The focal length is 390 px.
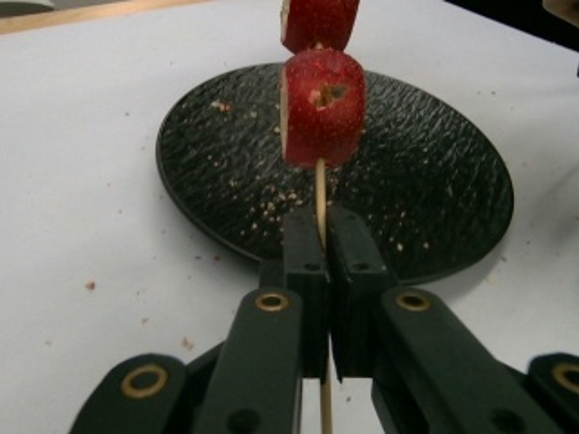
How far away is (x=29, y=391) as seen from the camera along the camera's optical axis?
14.4cm

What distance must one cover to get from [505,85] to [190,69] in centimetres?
29.1

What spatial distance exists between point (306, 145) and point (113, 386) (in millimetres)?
65

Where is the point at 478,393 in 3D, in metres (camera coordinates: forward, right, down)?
(0.050, 0.024, 0.023)

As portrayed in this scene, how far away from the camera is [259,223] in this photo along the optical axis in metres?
0.195

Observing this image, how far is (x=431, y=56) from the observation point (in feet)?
1.326

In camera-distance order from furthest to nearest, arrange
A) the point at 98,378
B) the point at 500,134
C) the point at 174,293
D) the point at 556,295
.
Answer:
1. the point at 500,134
2. the point at 556,295
3. the point at 174,293
4. the point at 98,378

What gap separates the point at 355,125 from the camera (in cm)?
9.5

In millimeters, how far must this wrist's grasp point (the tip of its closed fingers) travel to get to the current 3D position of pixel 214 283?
87

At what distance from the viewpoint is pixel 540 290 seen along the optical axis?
0.206 metres

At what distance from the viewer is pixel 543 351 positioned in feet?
0.592

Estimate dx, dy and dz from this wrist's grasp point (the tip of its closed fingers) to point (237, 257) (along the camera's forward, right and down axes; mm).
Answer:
(84, -33, 13)

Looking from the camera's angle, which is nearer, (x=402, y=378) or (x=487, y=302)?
(x=402, y=378)

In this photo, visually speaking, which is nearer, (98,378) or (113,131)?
(98,378)

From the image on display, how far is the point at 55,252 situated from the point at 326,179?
149 mm

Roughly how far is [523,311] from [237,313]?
18.0cm

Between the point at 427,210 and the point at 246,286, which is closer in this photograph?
the point at 246,286

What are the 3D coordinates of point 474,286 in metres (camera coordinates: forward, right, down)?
(0.203, 0.095, 0.036)

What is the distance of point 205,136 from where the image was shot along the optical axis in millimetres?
240

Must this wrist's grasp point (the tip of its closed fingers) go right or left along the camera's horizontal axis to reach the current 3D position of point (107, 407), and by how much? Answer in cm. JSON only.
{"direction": "left", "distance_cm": 3.1}

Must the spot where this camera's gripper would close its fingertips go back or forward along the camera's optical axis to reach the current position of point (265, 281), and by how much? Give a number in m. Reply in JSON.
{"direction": "back", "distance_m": 0.028}

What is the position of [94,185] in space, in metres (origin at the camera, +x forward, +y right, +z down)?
(0.222, -0.112, -0.018)

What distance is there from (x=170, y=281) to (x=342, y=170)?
0.398 feet

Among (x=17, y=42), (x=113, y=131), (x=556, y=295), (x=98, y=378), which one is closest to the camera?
(x=98, y=378)

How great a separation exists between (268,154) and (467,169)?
12.4 cm

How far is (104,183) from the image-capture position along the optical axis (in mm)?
224

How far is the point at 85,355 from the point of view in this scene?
155 mm
